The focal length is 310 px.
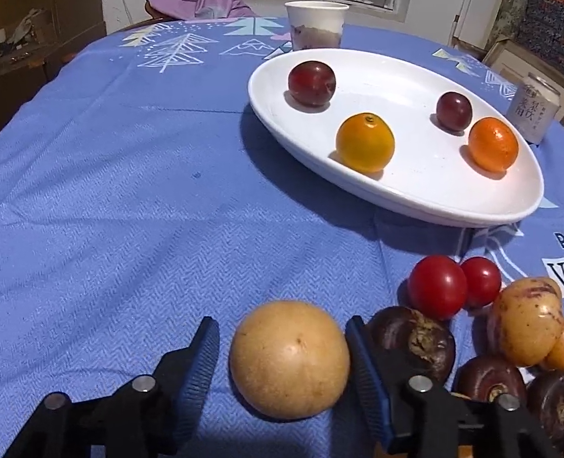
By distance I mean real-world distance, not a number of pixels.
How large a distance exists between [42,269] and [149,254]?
0.216ft

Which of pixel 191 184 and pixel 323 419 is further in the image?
pixel 191 184

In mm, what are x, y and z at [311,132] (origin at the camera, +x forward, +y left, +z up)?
(225, -22, 73)

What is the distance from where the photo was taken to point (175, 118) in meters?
0.240

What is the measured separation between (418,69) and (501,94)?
1.005 ft

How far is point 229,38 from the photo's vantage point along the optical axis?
0.427 m

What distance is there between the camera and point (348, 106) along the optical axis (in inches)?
10.38

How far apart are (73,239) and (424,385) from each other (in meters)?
0.179

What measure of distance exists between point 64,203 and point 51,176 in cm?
3.8

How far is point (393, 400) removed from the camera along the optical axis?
2.71 inches

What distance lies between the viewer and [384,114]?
0.867ft

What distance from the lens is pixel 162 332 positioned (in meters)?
0.122

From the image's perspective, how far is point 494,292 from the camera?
0.130 m

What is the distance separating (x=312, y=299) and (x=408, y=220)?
0.278 feet

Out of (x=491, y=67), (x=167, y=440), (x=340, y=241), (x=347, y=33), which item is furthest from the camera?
(x=491, y=67)

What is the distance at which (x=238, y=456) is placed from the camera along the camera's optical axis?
9.2cm

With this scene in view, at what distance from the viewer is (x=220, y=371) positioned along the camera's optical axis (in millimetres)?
114

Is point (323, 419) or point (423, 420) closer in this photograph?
point (423, 420)

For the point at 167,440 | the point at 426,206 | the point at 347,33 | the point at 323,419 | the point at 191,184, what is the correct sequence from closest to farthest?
the point at 167,440, the point at 323,419, the point at 426,206, the point at 191,184, the point at 347,33

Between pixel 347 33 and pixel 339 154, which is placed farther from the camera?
pixel 347 33

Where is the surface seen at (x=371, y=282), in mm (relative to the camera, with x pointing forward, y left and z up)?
(150, -45, -26)

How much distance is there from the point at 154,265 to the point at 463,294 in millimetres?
149

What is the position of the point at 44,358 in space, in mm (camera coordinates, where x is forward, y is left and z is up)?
(102, 109, -57)
